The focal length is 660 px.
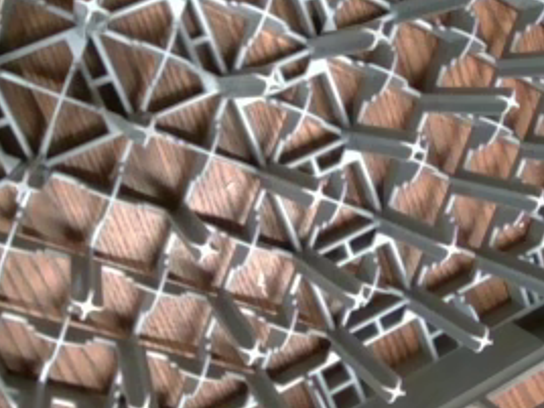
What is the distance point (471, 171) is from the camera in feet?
1.309

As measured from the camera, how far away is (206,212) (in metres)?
0.361

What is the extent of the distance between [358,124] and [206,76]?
0.292 ft

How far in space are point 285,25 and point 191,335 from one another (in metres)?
0.176

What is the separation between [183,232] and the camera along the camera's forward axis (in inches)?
13.49

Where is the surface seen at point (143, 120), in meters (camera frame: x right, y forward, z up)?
(-0.064, 0.336, 0.041)

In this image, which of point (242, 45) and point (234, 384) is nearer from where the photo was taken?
point (242, 45)

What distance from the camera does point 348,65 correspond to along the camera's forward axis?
361 mm

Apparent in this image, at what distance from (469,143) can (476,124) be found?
0.012 metres

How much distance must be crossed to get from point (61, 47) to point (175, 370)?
0.180 m

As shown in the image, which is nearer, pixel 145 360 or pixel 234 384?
pixel 145 360

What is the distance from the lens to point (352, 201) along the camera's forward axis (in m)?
0.378

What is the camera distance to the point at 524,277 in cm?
38.3

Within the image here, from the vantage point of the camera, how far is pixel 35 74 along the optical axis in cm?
32.6

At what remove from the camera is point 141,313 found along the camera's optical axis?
355 mm

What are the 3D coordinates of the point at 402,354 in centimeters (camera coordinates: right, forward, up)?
(8.2, 40.5, -9.4)

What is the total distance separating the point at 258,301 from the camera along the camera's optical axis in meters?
0.378

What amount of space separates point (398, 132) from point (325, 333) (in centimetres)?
12.1

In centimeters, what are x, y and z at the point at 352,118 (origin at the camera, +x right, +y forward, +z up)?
(4.5, 36.9, 4.8)

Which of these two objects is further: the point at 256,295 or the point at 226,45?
the point at 256,295

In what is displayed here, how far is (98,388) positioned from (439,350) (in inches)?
8.02
